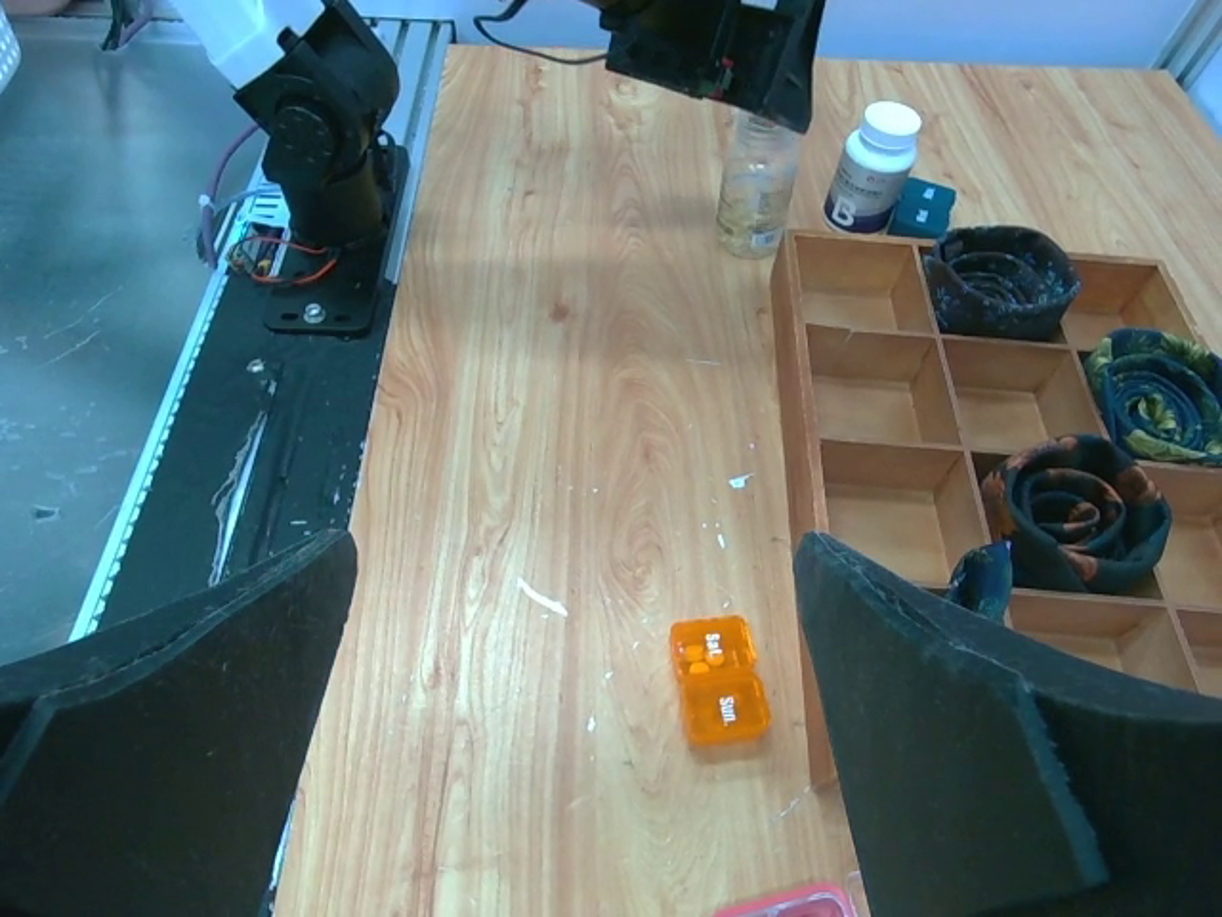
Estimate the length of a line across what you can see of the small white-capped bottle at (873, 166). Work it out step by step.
Actual size ≈ 4.7 cm
Opposite edges: (843, 156), (906, 178)
Size in the image = sqrt((906 - 843)^2 + (178 - 156)^2) = 67 px
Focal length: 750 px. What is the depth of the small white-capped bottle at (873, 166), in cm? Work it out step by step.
Distance = focal length * actual size / size in the image = 750 * 4.7 / 67 = 52.6 cm
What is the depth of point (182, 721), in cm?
9.0
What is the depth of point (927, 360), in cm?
46.0
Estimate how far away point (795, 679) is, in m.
0.381
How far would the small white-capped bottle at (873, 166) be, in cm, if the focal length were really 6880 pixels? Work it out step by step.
Distance = focal length * actual size / size in the image = 6880 * 4.7 / 67 = 482.6 cm
